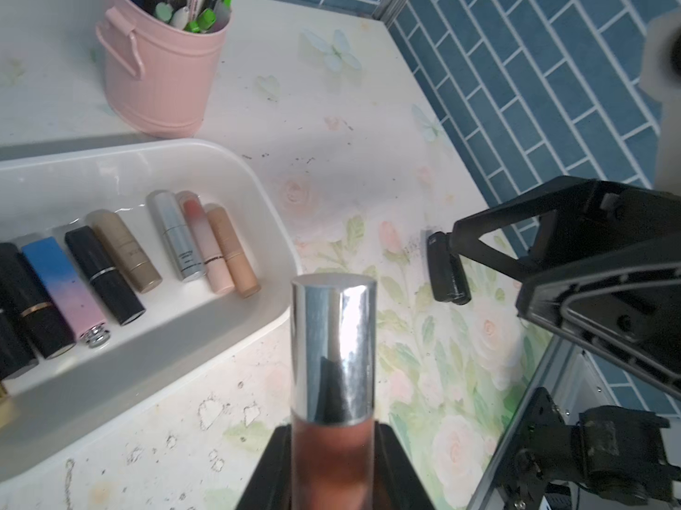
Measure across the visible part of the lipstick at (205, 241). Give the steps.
Real span ≈ 10.1 cm
Edge pixels: (187, 191), (225, 293)
Span in the image = √((225 - 187)² + (293 - 191)²) = 109 px
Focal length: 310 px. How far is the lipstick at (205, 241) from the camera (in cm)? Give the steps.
Distance from the camera = focal length × real span / span in the image = 310 × 10.1 / 109 = 28.7 cm
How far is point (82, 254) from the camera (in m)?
0.235
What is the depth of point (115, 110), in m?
0.302
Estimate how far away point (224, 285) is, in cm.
28.9
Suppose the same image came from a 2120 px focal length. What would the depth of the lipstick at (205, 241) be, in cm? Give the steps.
Distance from the camera = focal length × real span / span in the image = 2120 × 10.1 / 109 = 196.4 cm
